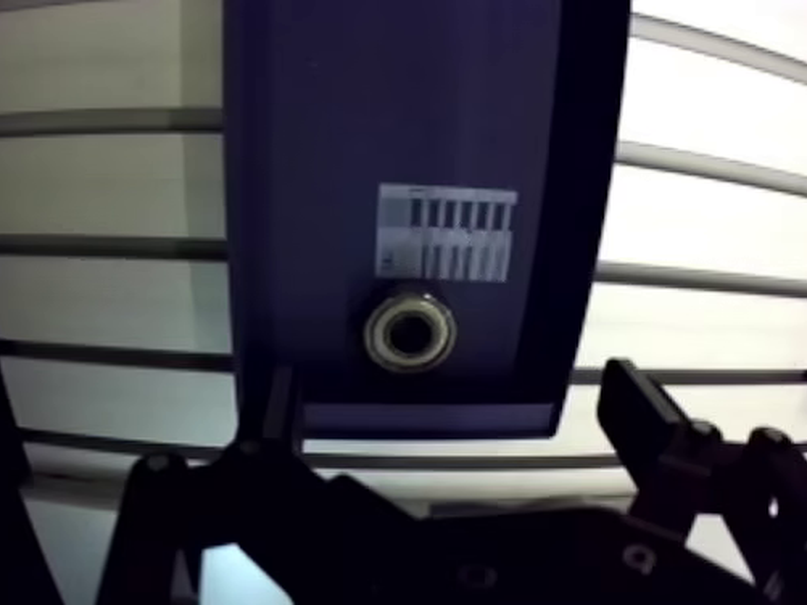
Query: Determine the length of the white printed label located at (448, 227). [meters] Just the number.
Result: 0.050
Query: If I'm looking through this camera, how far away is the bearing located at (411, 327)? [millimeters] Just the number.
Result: 232
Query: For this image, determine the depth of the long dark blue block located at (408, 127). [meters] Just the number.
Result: 0.204
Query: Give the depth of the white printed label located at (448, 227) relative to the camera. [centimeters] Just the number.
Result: 22.0
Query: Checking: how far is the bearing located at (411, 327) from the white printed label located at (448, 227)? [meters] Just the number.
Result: 0.040
